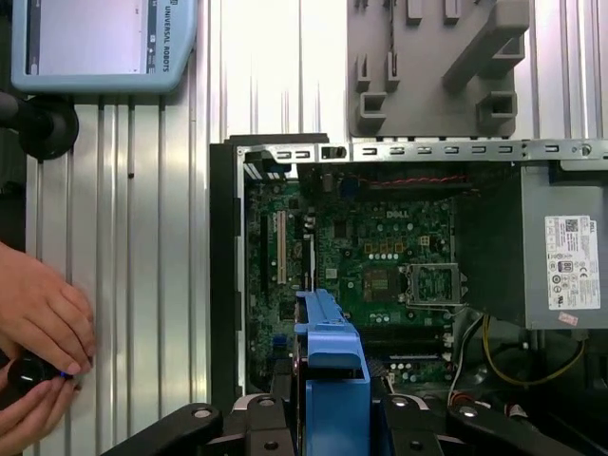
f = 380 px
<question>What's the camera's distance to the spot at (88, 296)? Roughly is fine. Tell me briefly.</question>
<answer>48 centimeters.</answer>
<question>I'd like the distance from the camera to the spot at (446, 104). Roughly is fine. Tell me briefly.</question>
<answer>About 47 centimeters from the camera.</answer>
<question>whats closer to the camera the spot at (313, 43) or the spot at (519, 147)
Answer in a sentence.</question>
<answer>The spot at (519, 147) is nearer.</answer>
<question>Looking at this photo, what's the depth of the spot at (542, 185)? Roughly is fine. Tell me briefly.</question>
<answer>Around 31 centimeters.</answer>
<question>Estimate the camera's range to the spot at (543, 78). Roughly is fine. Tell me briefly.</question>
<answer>48 centimeters from the camera.</answer>
